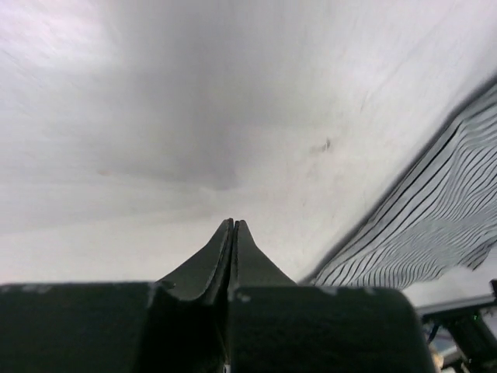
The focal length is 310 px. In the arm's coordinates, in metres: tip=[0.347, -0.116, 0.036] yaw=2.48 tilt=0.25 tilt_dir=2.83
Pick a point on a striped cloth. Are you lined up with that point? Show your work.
Striped cloth: at (433, 224)
Spot straight below the gripper: (227, 187)
Offset right in the picture: about 0.174 m
Offset up in the picture: about -0.087 m
Picture right, in the arm's axes = (cos(yaw), sin(yaw)) = (cos(2.48), sin(2.48)) = (-0.789, 0.614)
Picture up, in the arm's axes = (-sin(yaw), cos(yaw)) = (-0.614, -0.789)
Move = offset right * picture right + offset up * picture up = 0.174 * (-0.789, 0.614) + (-0.087) * (-0.614, -0.789) = (-0.084, 0.175) m
Target = tip + move = (0.347, -0.116) + (-0.084, 0.175) = (0.263, 0.059) m
Distance to move = sqrt((-0.084)^2 + 0.175^2) = 0.194 m
Lined up (within 0.02 m)? 0.194 >= 0.02, so no
